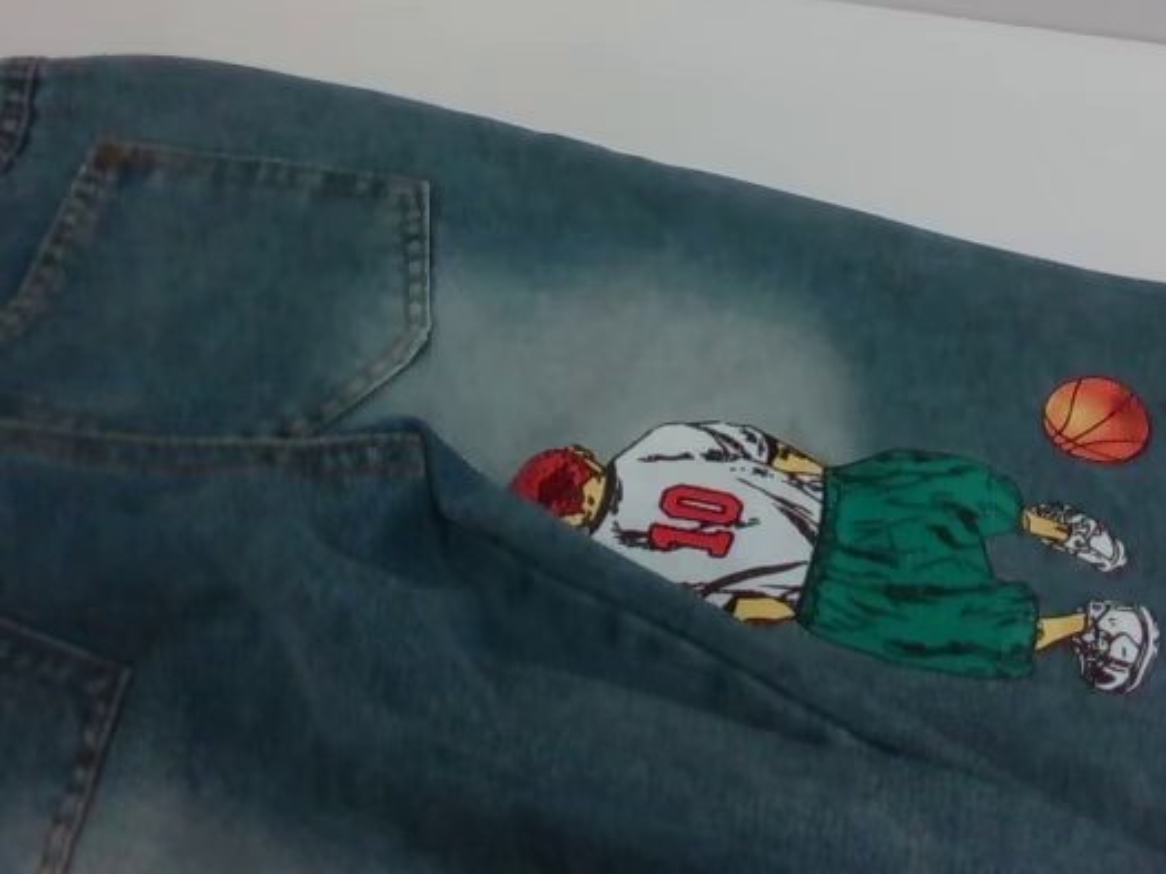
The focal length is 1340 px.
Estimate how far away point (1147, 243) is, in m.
0.393
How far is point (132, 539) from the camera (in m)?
0.321
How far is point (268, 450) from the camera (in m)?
0.325
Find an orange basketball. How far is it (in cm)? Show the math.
Location: (1095, 419)
Edge pixels: (1044, 420), (1149, 420)
Size in the image = 1149 − 1044 = 105 px
Physical size ≈ 2.7 cm
Depth = focal length × physical size ÷ size in the image = 1340 × 2.7 ÷ 105 = 34.5 cm
